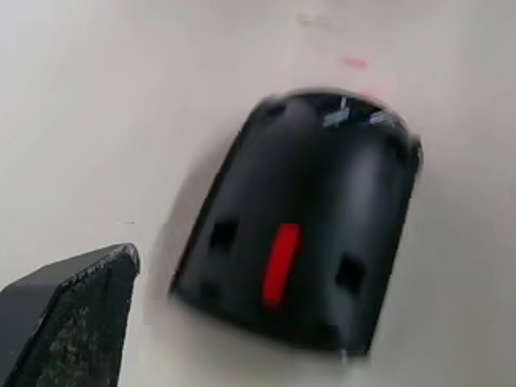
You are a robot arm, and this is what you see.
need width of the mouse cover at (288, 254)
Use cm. 5.8cm
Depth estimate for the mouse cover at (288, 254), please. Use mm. 168mm
